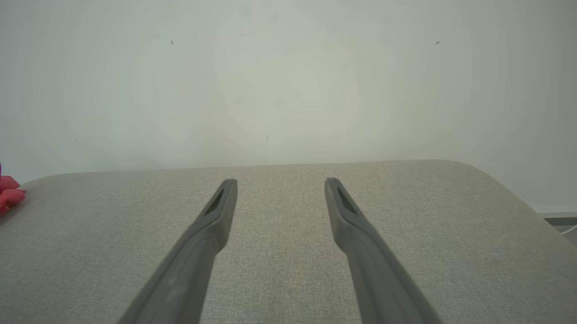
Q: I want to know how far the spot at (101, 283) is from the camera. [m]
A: 0.233 metres.
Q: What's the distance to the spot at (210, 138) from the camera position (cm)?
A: 58.4 centimetres.
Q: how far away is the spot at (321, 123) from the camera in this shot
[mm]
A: 541 millimetres.
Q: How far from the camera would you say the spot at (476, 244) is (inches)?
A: 9.6 inches.
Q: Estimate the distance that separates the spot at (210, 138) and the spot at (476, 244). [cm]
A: 56.0 centimetres.
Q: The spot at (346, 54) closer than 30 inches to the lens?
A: Yes.
